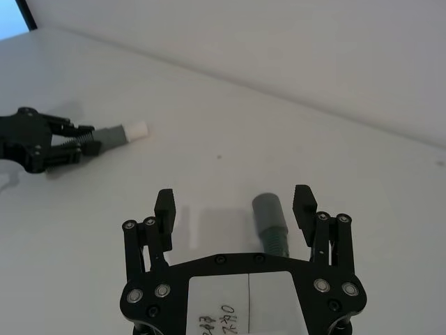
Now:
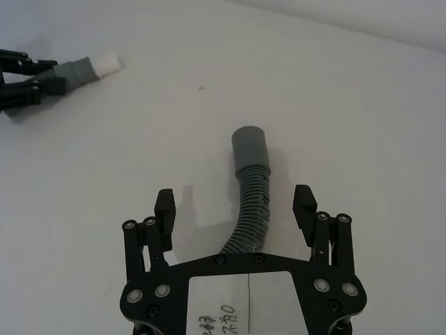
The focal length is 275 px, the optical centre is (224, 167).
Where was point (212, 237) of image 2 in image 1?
hidden
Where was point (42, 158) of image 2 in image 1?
[74, 212]
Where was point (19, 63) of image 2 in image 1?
[62, 127]
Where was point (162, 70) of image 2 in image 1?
[185, 141]
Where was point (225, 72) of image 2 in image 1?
[239, 147]
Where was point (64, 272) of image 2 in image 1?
out of view
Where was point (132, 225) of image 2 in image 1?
on the gripper
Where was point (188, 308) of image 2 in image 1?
on the gripper
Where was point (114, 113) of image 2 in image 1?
[143, 174]
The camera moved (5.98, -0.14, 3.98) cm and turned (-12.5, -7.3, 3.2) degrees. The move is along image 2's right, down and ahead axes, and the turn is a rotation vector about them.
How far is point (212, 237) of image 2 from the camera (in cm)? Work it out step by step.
In image 1: hidden, so can't triangulate
Depth ≈ 21.1 cm
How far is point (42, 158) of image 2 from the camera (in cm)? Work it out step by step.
In image 1: (74, 212)
Lens distortion: small
Without the rotation = (74, 212) rotated by (12.5, 7.3, -3.2) degrees = (119, 157)
Shift in x = 119 - 42 = 77 px
Pixels from centre = 119 - 224 = -105 px
Depth = (focal length * move right - pixels from centre * move ahead) / shift = (275 * 5.98 - (-105) * 3.98) / 77 = (1644.5 - (-417.9)) / 77 = 2062.4 / 77 = 26.8 cm
